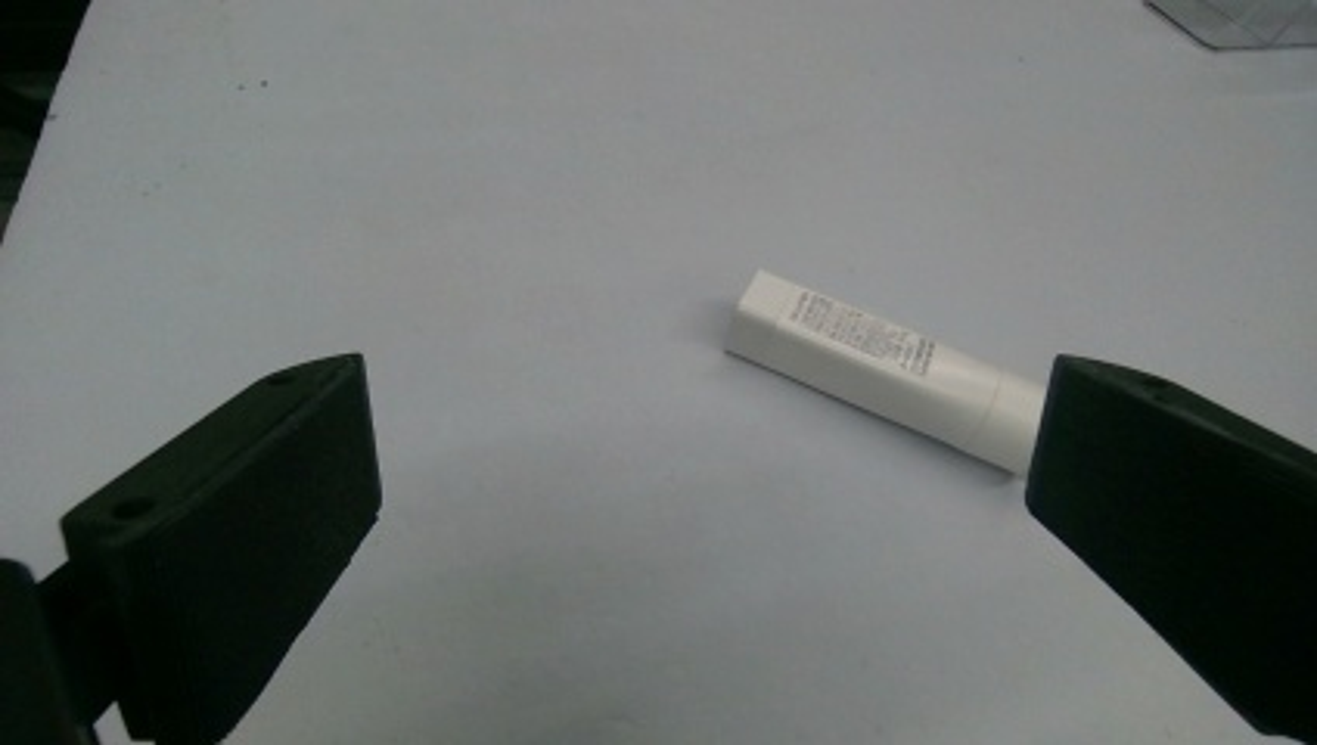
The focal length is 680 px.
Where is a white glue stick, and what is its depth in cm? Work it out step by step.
Location: (802, 333)
Opposite edges: (871, 412), (906, 329)
Span in the image = √((906 - 871)² + (412 - 329)²) = 90 px
Actual span ≈ 2.4 cm
Depth = focal length × actual span / span in the image = 680 × 2.4 / 90 = 18.1 cm
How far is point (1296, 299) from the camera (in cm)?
25.1
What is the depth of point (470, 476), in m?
0.167
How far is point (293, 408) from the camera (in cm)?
7.4
